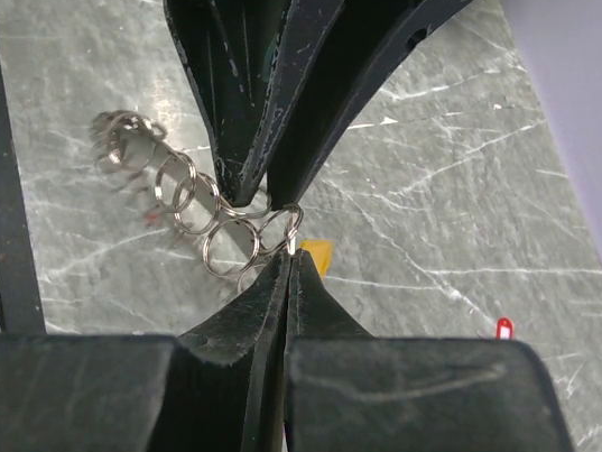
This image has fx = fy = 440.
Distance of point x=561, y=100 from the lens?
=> 65 centimeters.
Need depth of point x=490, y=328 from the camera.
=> 55 centimeters.
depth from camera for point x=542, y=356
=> 57 centimeters.
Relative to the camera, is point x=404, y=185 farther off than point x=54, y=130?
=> Yes.
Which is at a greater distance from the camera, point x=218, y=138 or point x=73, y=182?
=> Point x=73, y=182.
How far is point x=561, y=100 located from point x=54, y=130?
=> 68 centimeters.
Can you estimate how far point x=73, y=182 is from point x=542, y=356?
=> 59 centimeters.
